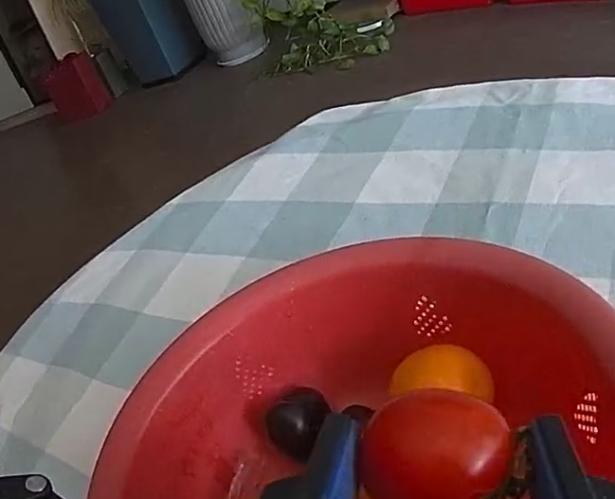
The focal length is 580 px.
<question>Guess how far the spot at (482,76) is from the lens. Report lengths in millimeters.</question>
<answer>Roughly 1484mm.</answer>
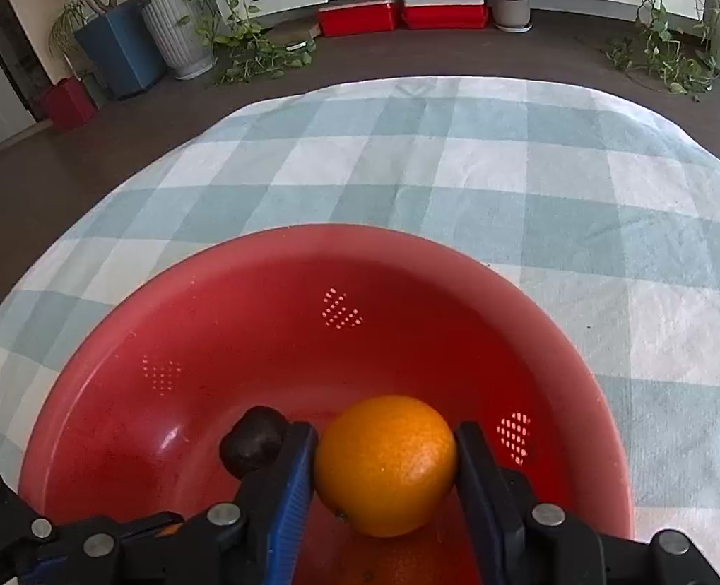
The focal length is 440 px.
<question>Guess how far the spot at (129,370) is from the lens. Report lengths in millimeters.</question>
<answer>Roughly 154mm.</answer>
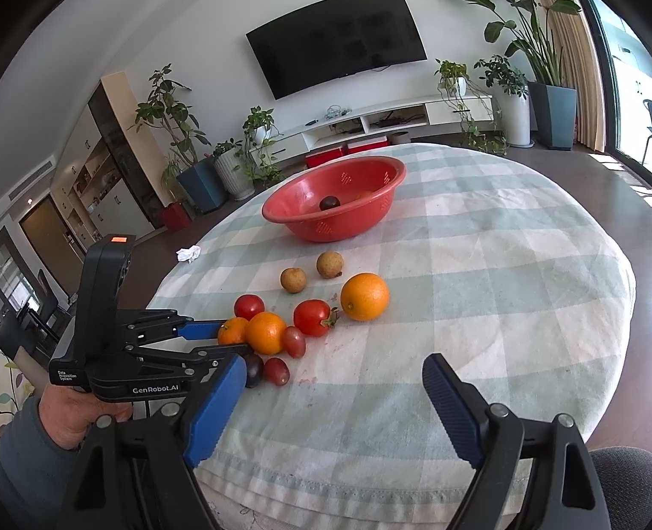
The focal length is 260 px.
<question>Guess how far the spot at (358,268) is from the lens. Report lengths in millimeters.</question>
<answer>Roughly 272mm.</answer>
